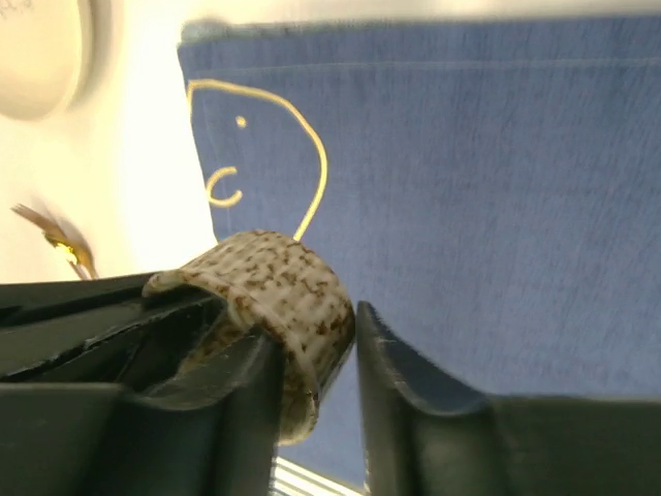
The straight-line distance between the surface at (x=521, y=271) and the pale plate @ (x=36, y=53) is 0.41 m.
The z-distance from the camera to the pale plate @ (x=36, y=53) is 0.33 m.
Measured from the camera, the cup @ (x=280, y=280) is 0.12 m away.
Taking depth into account, the cup @ (x=280, y=280) and the surface at (x=621, y=70) are 0.19 m apart.
Looking at the surface at (x=244, y=100) and the surface at (x=544, y=230), the camera sits closer to the surface at (x=544, y=230).
